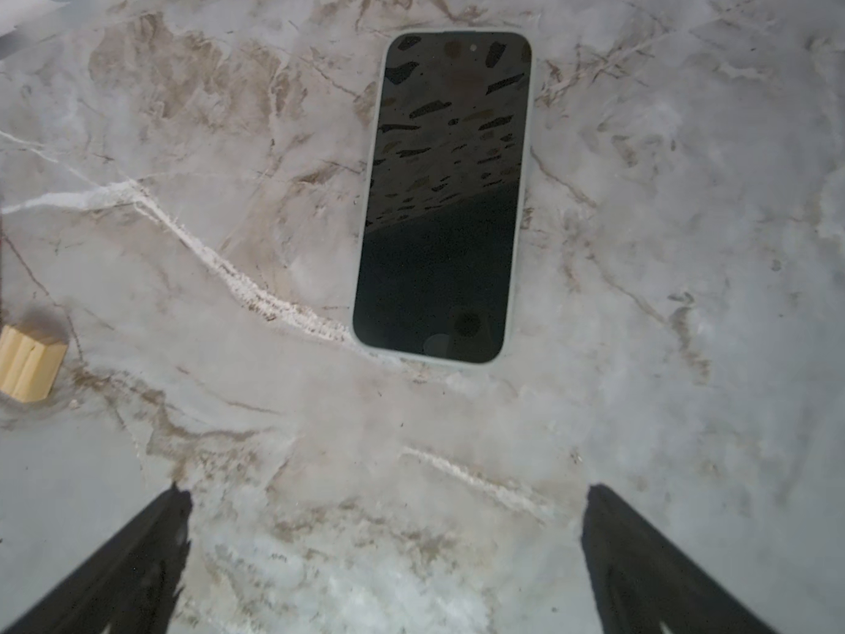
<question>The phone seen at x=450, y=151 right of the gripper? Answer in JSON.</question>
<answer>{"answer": true}</answer>
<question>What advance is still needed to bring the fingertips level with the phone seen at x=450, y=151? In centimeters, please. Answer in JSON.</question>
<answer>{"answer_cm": 13.8}</answer>
